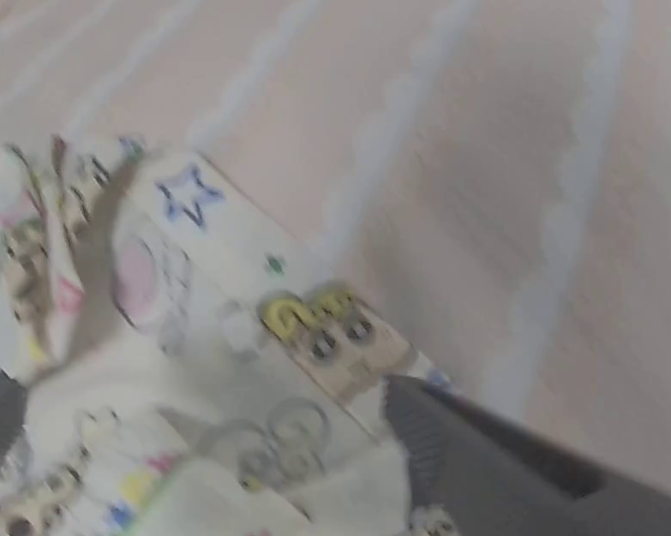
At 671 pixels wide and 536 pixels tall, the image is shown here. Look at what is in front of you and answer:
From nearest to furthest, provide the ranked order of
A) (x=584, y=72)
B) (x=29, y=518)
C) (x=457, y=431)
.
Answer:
(x=457, y=431) < (x=29, y=518) < (x=584, y=72)

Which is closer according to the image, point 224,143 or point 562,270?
point 562,270

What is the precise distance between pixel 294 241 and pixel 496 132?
0.094 metres

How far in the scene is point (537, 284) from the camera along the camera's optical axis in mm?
154

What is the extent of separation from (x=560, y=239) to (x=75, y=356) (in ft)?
0.606

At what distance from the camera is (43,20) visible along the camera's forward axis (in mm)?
250

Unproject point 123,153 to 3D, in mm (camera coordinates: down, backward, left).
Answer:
(-46, -166, 87)

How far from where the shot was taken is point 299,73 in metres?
0.201

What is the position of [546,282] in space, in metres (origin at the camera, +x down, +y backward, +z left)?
(0.007, -0.154, -0.072)

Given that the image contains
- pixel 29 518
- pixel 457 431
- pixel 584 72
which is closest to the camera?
pixel 457 431

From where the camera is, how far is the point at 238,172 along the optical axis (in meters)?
0.183

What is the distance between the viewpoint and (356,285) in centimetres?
16.1

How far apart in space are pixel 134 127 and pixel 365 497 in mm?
188

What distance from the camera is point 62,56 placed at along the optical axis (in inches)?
8.96

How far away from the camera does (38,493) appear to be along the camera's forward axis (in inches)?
5.36

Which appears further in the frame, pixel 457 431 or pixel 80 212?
pixel 80 212

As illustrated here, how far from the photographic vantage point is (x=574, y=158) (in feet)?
0.556

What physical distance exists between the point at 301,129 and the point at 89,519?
0.175m

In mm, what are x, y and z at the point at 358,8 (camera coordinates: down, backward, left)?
(-136, -217, -19)

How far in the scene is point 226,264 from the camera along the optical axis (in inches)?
6.56

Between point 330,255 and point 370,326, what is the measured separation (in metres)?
0.030

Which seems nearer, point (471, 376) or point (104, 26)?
point (471, 376)

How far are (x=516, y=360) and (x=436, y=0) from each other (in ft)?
0.589
